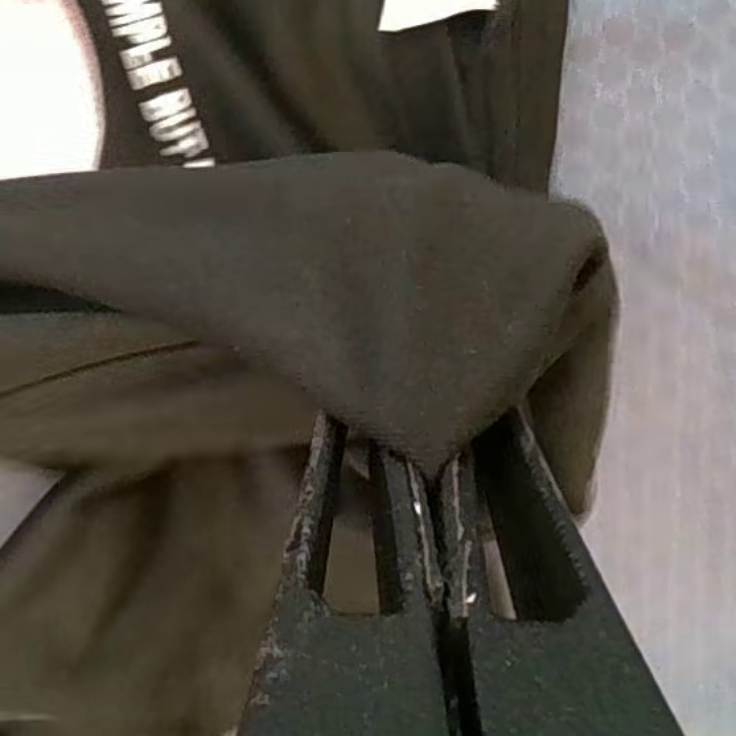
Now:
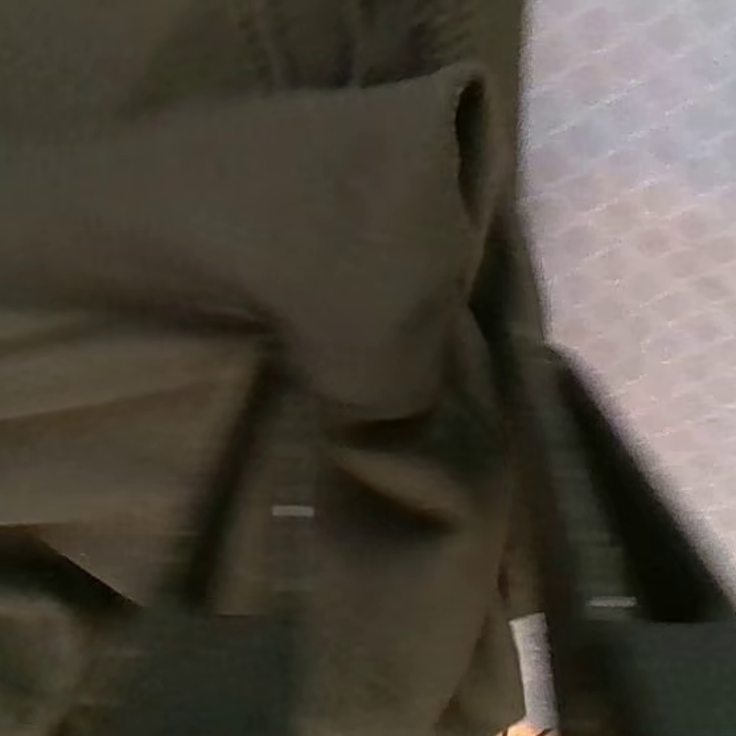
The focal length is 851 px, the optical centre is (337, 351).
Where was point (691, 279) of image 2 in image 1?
[704, 315]
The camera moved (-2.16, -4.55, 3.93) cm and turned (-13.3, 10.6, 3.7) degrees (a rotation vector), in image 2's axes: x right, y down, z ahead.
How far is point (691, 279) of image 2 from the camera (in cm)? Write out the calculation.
Same point in image 1: (704, 315)
Lens distortion: small
Corrected for the turn = (704, 315) rotated by (13.3, -10.6, -3.7) degrees = (530, 101)
Disparity in y = 101 - 279 = -178 px
Pixels from centre = 101 - 351 = -250 px
Depth = (focal length * move down - pixels from centre * move ahead) / disparity = (851 * (-4.55) - (-250) * 3.93) / (-178) = (-3872.05 - (-982.5)) / (-178) = -2889.55 / (-178) = 16.2 cm
